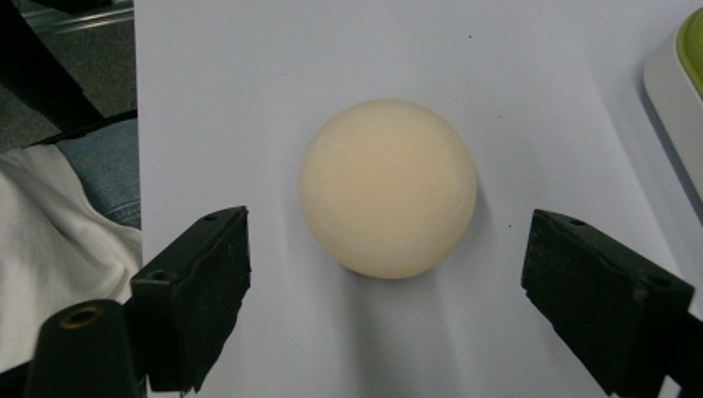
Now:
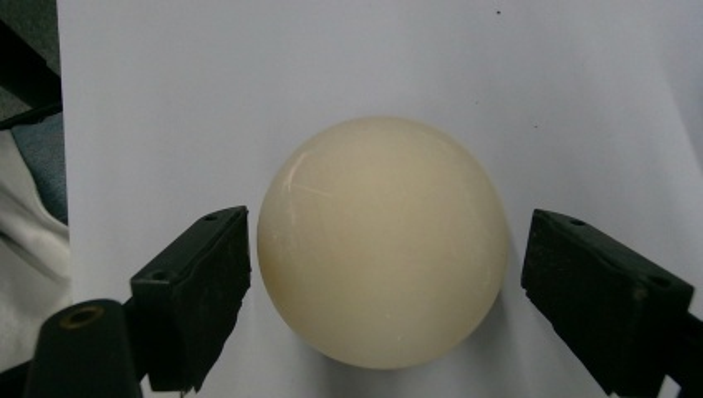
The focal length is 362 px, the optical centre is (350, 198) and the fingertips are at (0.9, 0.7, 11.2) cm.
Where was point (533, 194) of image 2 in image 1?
[508, 179]
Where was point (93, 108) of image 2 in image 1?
[160, 108]
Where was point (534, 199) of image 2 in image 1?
[510, 185]
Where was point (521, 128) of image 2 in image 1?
[492, 120]
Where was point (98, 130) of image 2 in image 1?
[164, 123]
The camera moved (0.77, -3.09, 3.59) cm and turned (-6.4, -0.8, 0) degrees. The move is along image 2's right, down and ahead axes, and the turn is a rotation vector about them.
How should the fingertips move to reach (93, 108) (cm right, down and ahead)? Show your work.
In image 1: (160, 108)
Lens distortion: small
Corrected for the turn = (160, 108) rotated by (6.4, 0.8, 0) degrees = (160, 64)
Parallax in x = 160 − 93 = 67 px
Pixels from centre = 160 − 350 = -190 px
Depth = (focal length × move right − pixels from centre × move ahead) ÷ parallax = (362 × 0.77 − (-190) × 3.59) ÷ 67 = (278.74 − (-682.1)) ÷ 67 = 960.84 ÷ 67 = 14.3 cm
Right of the camera ≈ -10.3 cm
Down from the camera ≈ -3.6 cm
Offset = (right, down, depth) − fingertips = (-10.3, -3.6, 14.3) − (0.9, 0.7, 11.2) = (-11.2, -4.3, 3.1) cm
Is that point where the fingertips would close? no
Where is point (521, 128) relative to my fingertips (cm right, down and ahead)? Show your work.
In image 1: (492, 120)
Lens distortion: small
Corrected for the turn = (492, 120) rotated by (6.4, 0.8, 0) degrees = (502, 76)
Parallax in y = 76 − 128 = -52 px
Pixels from centre = 76 − 198 = -122 px
Depth = (focal length × move down − pixels from centre × move ahead) ÷ parallax = (362 × (-3.09) − (-122) × 3.59) ÷ (-52) = (-1118.58 − (-437.98)) ÷ (-52) = -680.6 ÷ (-52) = 13.1 cm
Right of the camera = (x − centre x) × depth ÷ focal length = (521 − 350) × 13.1 ÷ 362 = 6.2 cm
Down from the camera = (y − centre y) × depth ÷ focal length = (128 − 198) × 13.1 ÷ 362 = -2.5 cm
Offset = (right, down, depth) − fingertips = (6.2, -2.5, 13.1) − (0.9, 0.7, 11.2) = (5.3, -3.2, 1.9) cm
Is that point where the fingertips would close? no
